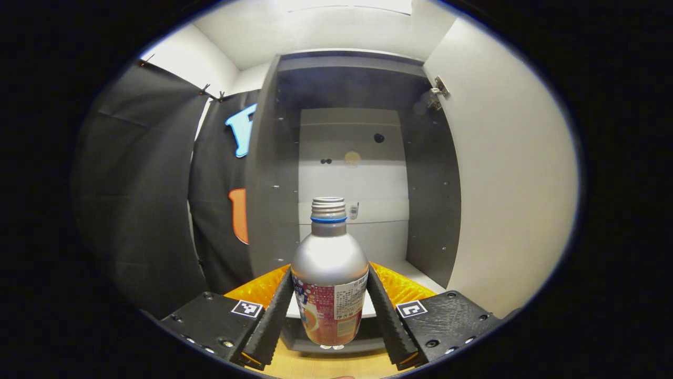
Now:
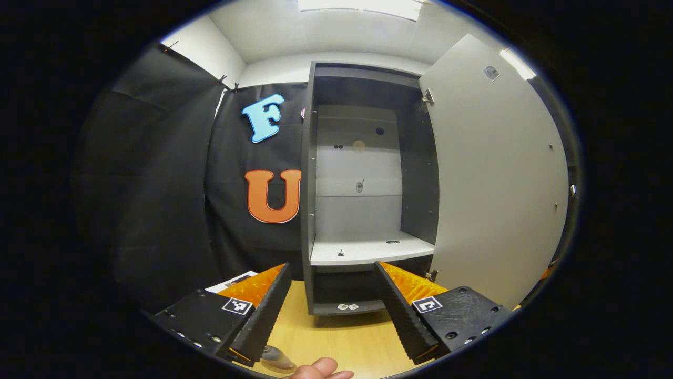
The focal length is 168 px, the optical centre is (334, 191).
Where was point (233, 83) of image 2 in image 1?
[218, 91]
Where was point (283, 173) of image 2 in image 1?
hidden
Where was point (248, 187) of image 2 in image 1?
[233, 207]
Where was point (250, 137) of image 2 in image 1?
[234, 151]
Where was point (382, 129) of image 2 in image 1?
[382, 136]
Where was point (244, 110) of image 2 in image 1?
[227, 121]
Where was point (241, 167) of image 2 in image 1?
[225, 185]
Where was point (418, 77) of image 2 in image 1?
[422, 62]
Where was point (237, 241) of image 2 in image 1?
[225, 264]
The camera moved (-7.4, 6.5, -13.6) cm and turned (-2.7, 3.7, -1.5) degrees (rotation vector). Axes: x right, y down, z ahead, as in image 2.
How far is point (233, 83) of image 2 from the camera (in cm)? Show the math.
In image 1: (218, 91)
Lens distortion: too large to triangulate
Estimated depth: about 79.0 cm
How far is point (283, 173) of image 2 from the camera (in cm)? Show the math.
In image 1: hidden, so can't triangulate
Estimated depth: about 80.9 cm
